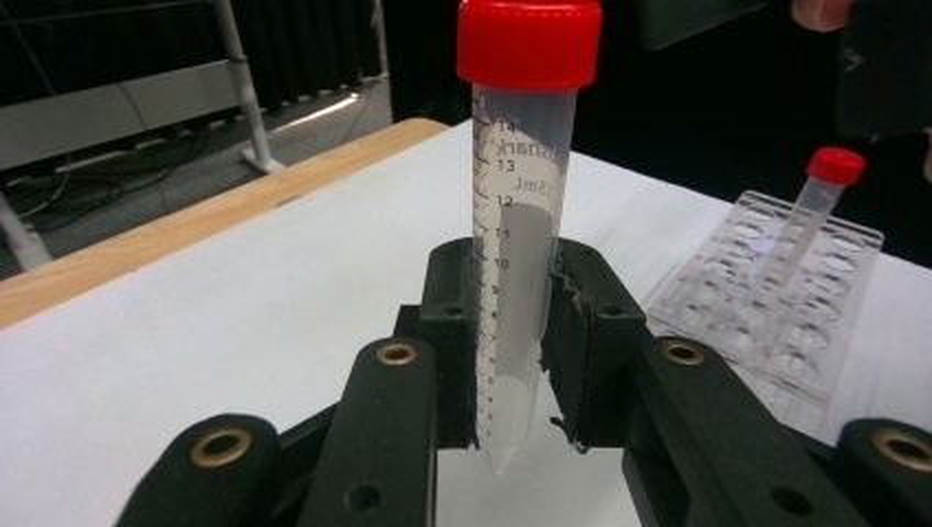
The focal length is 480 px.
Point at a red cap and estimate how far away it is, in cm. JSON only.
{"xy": [526, 40], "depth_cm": 6.0}
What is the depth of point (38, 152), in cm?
133.5
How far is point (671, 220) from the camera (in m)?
0.42
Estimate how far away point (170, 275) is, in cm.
35.4
